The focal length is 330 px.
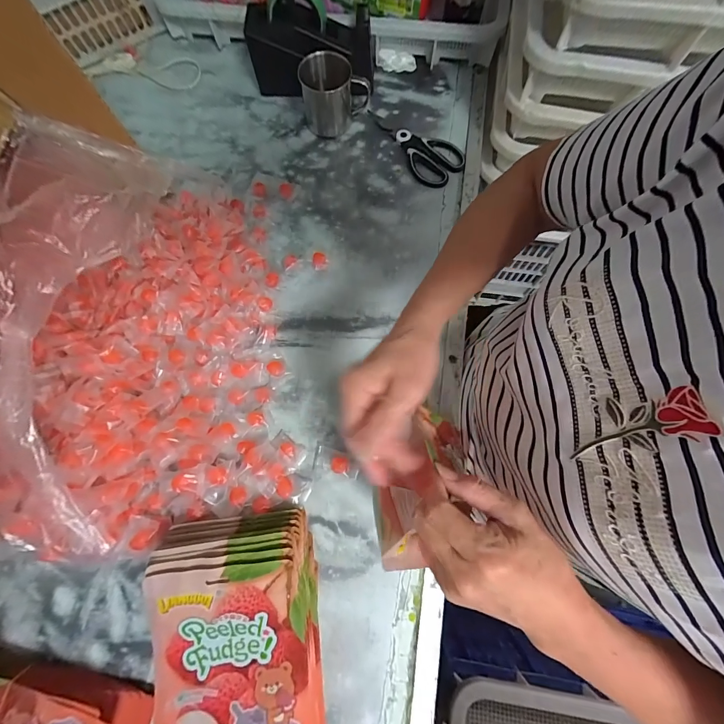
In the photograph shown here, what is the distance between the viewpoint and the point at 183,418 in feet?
1.359

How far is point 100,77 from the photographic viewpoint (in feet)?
1.965

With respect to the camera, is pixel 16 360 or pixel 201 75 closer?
pixel 16 360

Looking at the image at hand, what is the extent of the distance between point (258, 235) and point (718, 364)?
51.0 centimetres

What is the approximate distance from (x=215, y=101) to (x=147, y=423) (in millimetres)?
584

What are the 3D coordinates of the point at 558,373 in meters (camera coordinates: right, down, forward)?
(0.145, 0.009, 0.244)

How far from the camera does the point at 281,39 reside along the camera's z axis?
517 mm

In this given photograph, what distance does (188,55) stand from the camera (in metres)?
0.611

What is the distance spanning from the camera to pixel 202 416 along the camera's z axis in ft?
1.405

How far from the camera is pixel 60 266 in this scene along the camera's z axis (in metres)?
0.333

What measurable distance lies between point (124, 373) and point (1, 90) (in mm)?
336

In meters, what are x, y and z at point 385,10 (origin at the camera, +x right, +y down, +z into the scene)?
(0.040, -0.597, 0.560)

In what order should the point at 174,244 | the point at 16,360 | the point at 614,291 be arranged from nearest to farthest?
the point at 614,291, the point at 16,360, the point at 174,244

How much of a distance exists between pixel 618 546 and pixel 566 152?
297mm

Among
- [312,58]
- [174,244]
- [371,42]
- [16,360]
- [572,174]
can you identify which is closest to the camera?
[572,174]

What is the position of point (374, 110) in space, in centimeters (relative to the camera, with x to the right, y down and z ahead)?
(2.2, -44.1, 57.8)

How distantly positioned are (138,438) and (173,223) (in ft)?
1.062

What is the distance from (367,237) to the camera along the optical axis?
0.511m

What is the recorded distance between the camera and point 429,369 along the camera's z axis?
0.238 metres

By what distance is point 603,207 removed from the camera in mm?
255

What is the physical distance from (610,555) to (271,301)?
0.438 m
